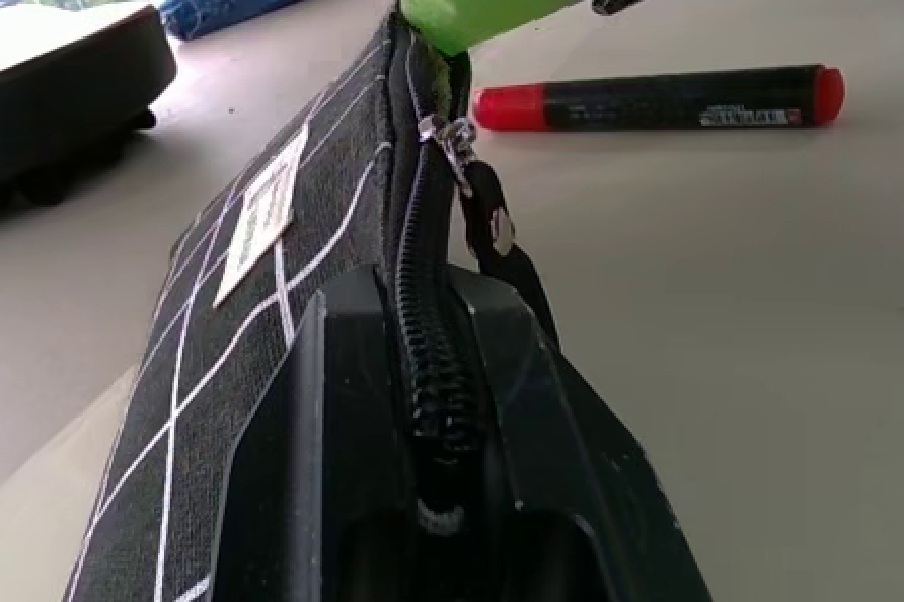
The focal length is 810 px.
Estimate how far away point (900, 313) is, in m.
0.165
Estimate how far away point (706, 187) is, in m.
0.226
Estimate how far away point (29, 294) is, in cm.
31.5
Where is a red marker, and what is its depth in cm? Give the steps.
Location: (663, 100)
Edges: (657, 75), (660, 130)
Size in pixels = sqrt((660 - 657)**2 + (130 - 75)**2) = 55 px
Real size ~ 1.7 cm
Depth = focal length * real size / size in pixels = 810 * 1.7 / 55 = 25.0 cm
